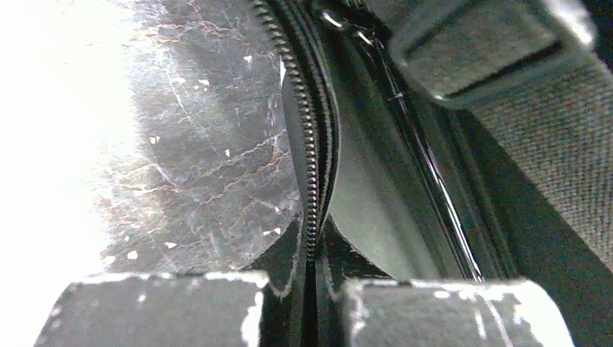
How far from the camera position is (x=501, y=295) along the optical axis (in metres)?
0.03

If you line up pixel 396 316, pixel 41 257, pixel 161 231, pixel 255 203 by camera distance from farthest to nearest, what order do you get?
pixel 255 203 → pixel 161 231 → pixel 41 257 → pixel 396 316

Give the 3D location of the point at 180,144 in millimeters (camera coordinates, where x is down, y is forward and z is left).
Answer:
(-12, 142, 53)

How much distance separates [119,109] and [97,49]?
0.080ft

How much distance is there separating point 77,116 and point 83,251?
1.92 inches

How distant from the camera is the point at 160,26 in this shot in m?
0.14

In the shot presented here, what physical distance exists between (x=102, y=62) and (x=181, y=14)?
41 mm

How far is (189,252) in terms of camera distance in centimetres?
13.8

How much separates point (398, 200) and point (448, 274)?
0.07 meters

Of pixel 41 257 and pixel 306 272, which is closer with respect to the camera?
pixel 306 272

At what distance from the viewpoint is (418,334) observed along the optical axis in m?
0.03

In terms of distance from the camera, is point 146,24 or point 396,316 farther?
point 146,24

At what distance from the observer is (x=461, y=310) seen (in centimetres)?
3.1

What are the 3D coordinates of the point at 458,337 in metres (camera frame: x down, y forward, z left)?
(0.015, 0.030, -0.014)

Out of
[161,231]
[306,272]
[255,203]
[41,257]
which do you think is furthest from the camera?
[255,203]

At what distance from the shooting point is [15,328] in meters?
0.11

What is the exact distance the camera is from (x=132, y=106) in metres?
0.14

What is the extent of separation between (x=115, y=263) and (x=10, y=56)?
0.08m

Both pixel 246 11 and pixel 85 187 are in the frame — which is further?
pixel 246 11

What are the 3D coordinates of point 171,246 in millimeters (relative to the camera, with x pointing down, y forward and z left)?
(29, 135, 53)

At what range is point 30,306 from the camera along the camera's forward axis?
11.0 centimetres

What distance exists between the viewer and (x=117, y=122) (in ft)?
0.43

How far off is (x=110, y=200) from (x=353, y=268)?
9.6 cm
